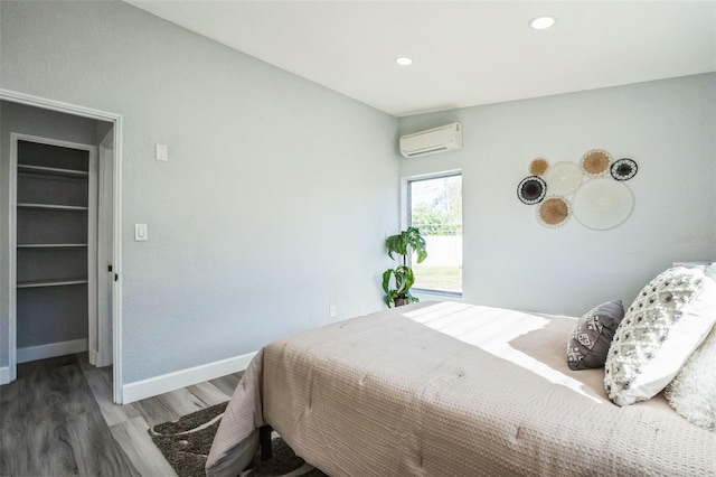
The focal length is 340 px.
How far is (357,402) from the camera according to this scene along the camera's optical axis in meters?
1.29

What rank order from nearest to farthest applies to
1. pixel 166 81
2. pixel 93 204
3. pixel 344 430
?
pixel 344 430, pixel 166 81, pixel 93 204

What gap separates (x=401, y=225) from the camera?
467 centimetres

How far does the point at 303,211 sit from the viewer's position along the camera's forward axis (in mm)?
3465

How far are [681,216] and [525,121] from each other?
1629 mm

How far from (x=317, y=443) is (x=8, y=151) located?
11.1ft

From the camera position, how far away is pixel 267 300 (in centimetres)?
318

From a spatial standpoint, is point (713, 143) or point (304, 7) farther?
point (713, 143)

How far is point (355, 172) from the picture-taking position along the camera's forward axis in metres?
4.03

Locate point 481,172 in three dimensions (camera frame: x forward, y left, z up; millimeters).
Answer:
(3957, -1425, 754)

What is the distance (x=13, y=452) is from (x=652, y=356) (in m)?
2.88

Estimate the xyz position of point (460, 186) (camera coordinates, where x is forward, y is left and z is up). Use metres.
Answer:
(4.20, -1.25, 0.64)

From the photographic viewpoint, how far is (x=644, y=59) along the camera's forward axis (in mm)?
2770

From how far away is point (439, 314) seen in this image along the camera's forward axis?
223 cm

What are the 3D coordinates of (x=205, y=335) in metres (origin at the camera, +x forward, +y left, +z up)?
(2.76, 1.23, -0.78)

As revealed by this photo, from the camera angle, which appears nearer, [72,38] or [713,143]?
[72,38]

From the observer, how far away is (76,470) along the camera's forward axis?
1659mm

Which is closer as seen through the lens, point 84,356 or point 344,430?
point 344,430

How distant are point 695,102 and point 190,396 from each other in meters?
4.70

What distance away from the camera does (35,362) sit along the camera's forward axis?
3.19 metres

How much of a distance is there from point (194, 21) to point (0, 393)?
301 centimetres

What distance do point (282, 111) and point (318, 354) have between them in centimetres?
251

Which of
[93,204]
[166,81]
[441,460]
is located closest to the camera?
[441,460]
